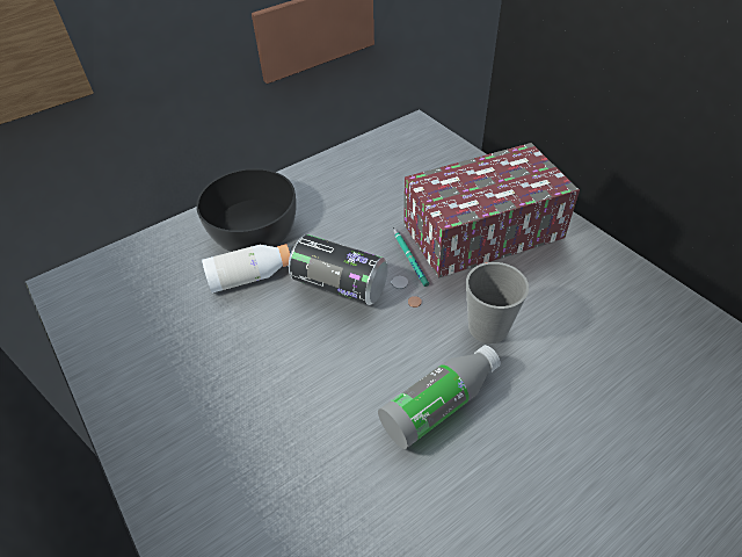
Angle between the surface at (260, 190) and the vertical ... 16°
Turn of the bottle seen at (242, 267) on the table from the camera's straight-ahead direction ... 72°
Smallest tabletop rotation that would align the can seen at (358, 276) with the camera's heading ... 63°
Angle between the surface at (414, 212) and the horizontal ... 90°
